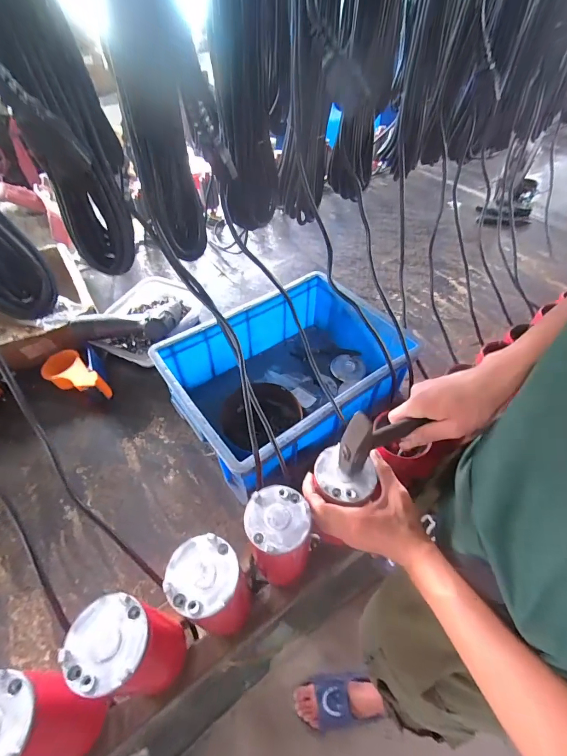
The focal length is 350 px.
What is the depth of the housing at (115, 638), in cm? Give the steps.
Edge pixels: (58, 654), (187, 653)
Physical span ~ 14.5 cm
Span in the image = sqrt((187 - 58)**2 + (654 - 653)**2) = 129 px
Depth = focal length * physical span / span in the image = 350 * 14.5 / 129 = 39.3 cm
